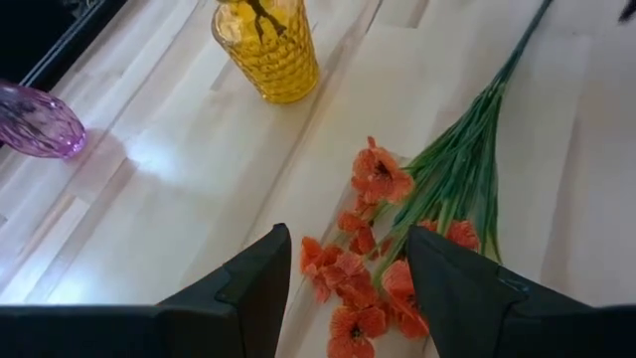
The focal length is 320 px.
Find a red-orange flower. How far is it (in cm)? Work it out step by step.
Position in the image: (359, 324)
Opposite edges: (330, 332), (385, 332)
Apparent size = 385 - 330 = 55 px
Real size ≈ 3.2 cm
Distance from the camera = focal length · real size / apparent size = 320 · 3.2 / 55 = 18.6 cm
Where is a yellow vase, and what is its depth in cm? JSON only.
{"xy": [261, 33], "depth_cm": 22.6}
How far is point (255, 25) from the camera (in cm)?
22.3
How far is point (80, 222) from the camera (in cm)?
28.9
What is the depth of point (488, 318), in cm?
6.2
